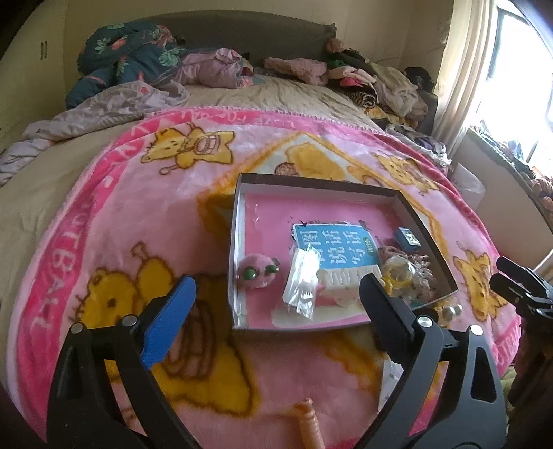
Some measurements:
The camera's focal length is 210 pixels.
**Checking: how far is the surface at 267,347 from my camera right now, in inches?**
7.1 inches.

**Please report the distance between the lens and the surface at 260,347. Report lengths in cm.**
18.0 centimetres.

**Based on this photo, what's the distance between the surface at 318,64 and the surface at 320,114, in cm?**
96.8 centimetres.

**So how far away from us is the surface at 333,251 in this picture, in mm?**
274 millimetres.

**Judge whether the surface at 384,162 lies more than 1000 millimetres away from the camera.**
No.

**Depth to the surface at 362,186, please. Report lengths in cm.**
35.0 centimetres.

